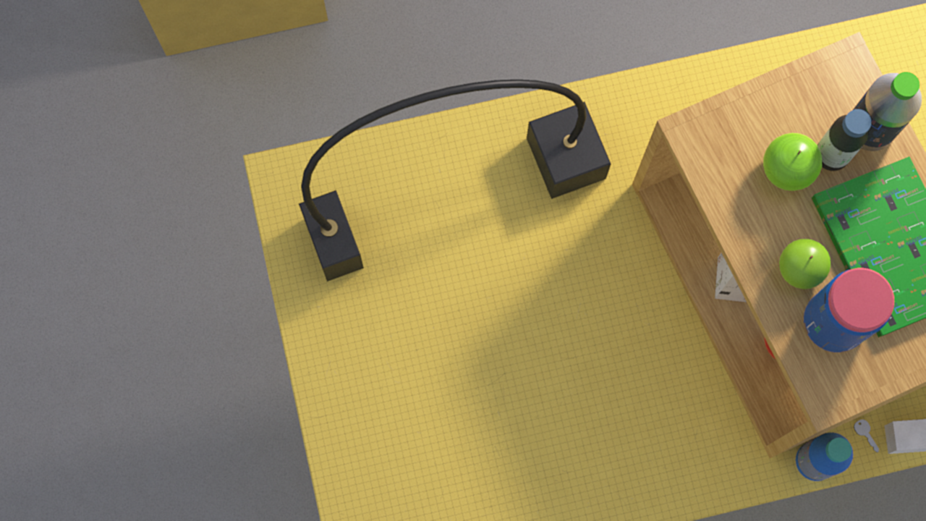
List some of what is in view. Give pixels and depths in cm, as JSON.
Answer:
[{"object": "jar", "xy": [848, 310], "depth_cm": 169.2}, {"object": "bottle", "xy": [824, 456], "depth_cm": 194.7}]

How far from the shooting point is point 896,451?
2.032 metres

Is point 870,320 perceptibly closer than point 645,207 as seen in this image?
Yes

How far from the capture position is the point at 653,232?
2133 mm

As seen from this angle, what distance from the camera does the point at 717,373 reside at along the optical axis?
208.6 cm

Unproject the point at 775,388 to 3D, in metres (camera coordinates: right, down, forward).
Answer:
(0.426, 0.175, 2.064)

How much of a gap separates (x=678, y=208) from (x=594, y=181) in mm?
124

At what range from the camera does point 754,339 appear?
2.080 m

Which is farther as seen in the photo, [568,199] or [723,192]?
[568,199]

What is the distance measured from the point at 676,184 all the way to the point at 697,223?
0.063 metres

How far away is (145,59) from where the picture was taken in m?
2.935

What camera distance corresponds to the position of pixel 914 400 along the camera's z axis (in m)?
2.078

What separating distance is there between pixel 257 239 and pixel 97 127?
0.385 metres

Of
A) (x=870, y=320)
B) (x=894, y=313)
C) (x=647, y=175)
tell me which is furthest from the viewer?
(x=647, y=175)

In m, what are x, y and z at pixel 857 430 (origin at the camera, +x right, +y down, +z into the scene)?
(0.538, 0.232, 2.064)

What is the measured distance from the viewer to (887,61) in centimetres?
219.6

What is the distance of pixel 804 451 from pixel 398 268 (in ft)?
1.986

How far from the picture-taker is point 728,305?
209.2cm
